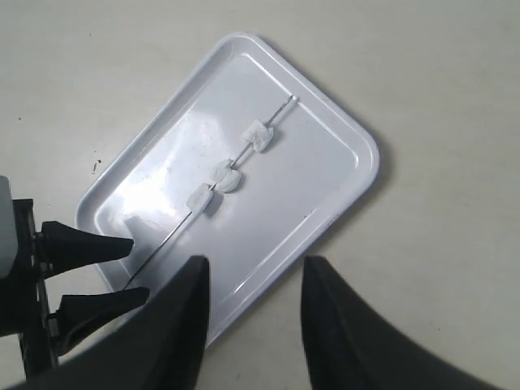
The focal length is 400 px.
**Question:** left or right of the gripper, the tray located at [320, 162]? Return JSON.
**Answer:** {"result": "right"}

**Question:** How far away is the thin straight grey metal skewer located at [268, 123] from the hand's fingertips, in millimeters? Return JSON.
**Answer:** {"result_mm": 238}

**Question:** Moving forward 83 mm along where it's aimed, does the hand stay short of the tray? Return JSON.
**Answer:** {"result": true}

